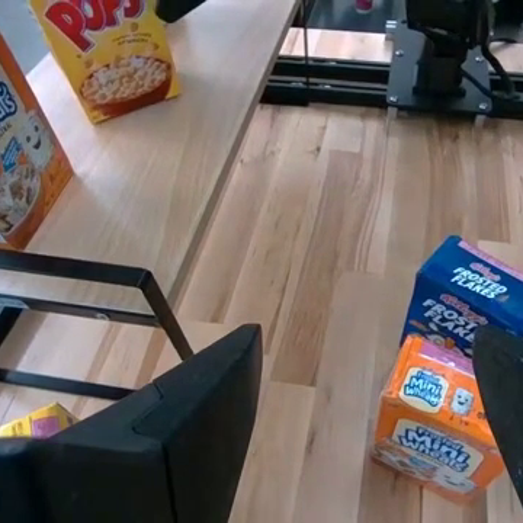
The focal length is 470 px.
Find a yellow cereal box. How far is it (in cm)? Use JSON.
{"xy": [106, 38], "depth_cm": 31.2}
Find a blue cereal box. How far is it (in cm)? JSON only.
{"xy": [471, 292], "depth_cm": 28.3}
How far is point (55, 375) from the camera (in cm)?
38.6
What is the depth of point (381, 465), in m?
0.342
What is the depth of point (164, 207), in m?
0.297
